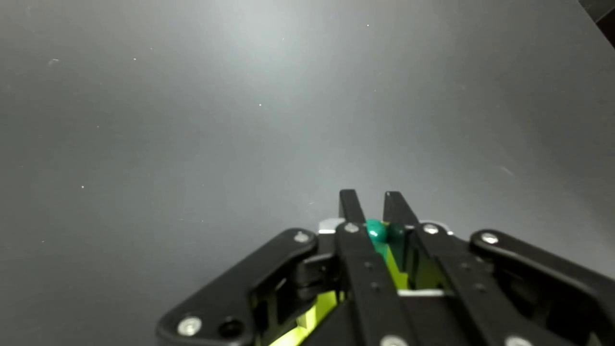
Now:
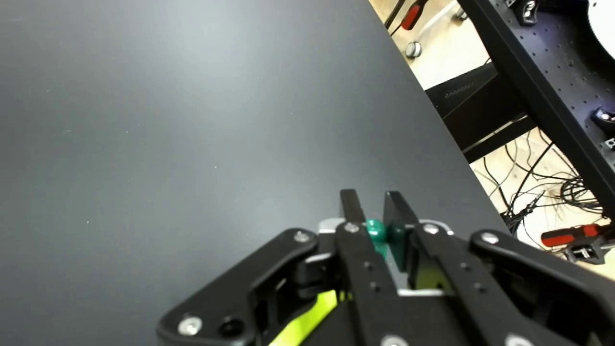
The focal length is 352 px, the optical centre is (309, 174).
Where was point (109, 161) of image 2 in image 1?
[111, 100]
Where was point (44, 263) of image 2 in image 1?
[23, 245]
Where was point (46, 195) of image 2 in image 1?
[27, 149]
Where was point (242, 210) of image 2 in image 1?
[301, 166]
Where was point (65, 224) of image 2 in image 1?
[51, 190]
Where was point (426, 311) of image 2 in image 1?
on the gripper
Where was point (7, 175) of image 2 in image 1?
out of view
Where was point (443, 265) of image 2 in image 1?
on the gripper
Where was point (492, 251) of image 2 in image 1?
on the gripper
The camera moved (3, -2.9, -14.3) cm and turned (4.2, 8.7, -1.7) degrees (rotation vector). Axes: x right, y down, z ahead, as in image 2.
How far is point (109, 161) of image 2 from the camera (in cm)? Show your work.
Same point in image 1: (111, 100)
Lens distortion: small
Without the rotation = (111, 100) rotated by (-4.2, -8.7, 1.7) degrees = (39, 113)
Disparity in x = 39 - 109 = -70 px
Pixels from centre = 39 - 309 = -270 px
Depth = (focal length · move right - pixels from centre · move ahead) / disparity = (352 · 3 - (-270) · (-14.3)) / (-70) = (1056 - 3861) / (-70) = -2805 / (-70) = 40.1 cm
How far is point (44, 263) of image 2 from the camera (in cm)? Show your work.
Same point in image 1: (23, 245)
Lens distortion: small
Without the rotation = (23, 245) rotated by (-4.2, -8.7, 1.7) degrees = (-89, 275)
Disparity in x = -89 - 44 = -133 px
Pixels from centre = -89 - 309 = -398 px
Depth = (focal length · move right - pixels from centre · move ahead) / disparity = (352 · 3 - (-398) · (-14.3)) / (-133) = (1056 - 5691.4) / (-133) = -4635.4 / (-133) = 34.9 cm
